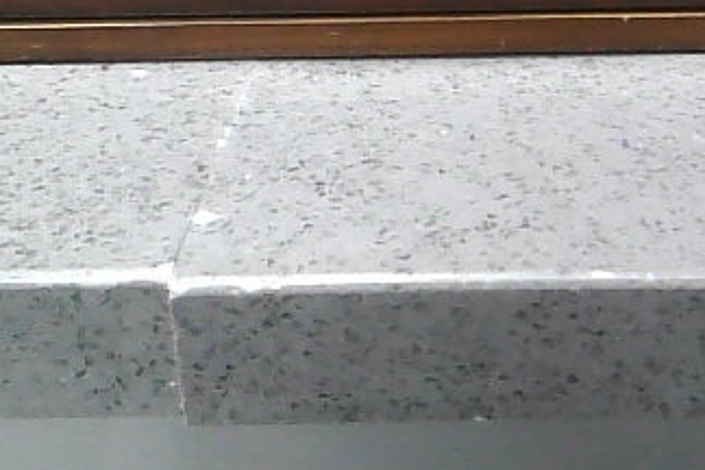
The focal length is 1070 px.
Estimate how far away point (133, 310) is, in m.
0.243
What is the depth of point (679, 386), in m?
0.248
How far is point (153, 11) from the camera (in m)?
0.340
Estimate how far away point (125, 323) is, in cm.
24.4
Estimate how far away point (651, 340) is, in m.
0.242
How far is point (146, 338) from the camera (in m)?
0.246
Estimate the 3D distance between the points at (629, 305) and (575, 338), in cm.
1.5
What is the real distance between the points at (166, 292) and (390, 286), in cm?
5.0
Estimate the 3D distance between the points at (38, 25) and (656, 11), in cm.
19.8
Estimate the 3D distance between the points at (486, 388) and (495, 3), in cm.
13.5
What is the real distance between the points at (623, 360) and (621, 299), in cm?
1.7
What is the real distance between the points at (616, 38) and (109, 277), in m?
0.176
